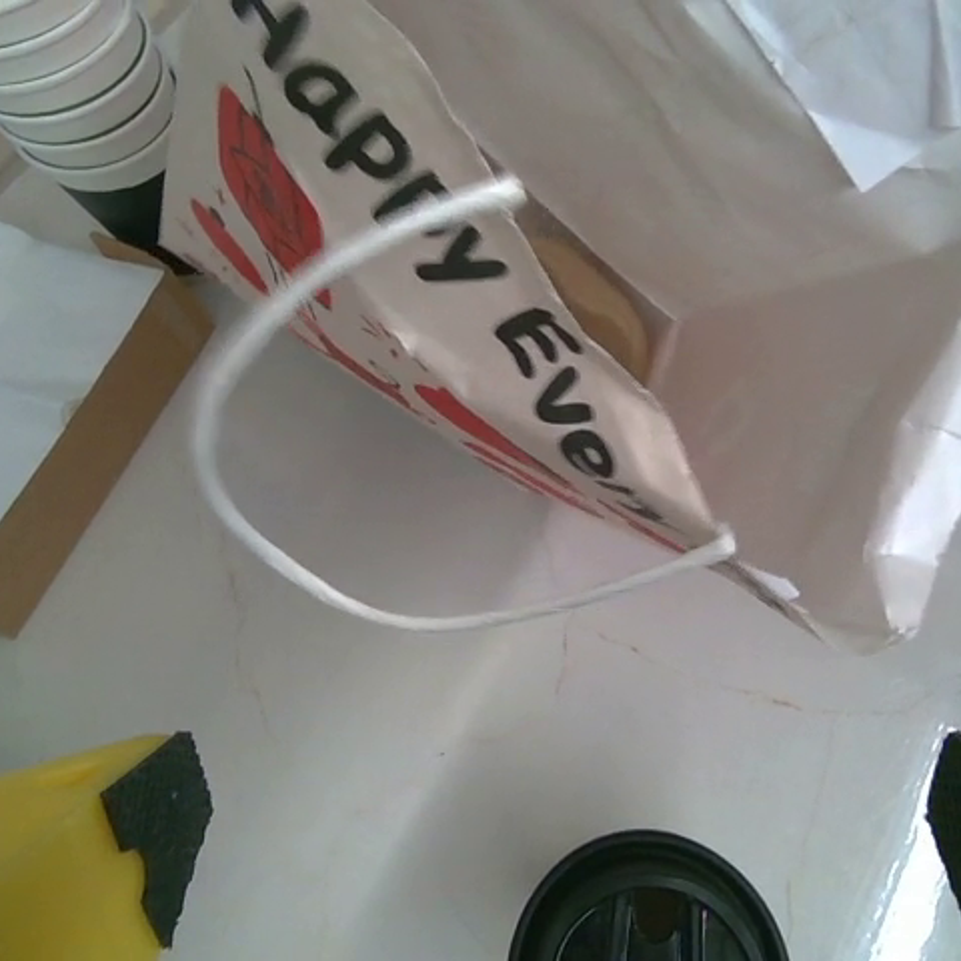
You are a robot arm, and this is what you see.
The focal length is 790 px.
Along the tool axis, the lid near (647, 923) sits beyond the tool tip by 0.09 m.
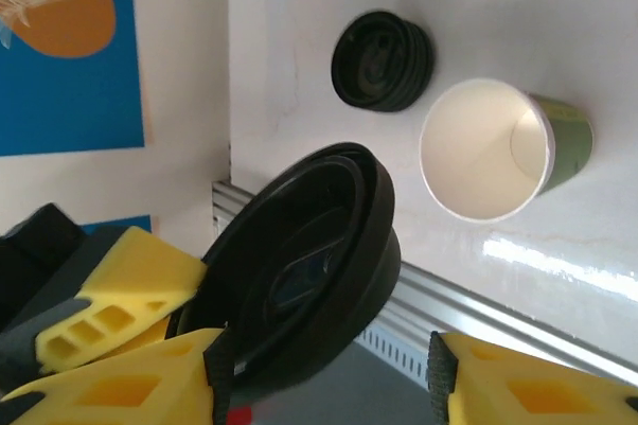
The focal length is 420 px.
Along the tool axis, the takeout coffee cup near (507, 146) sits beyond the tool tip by 0.26 m.
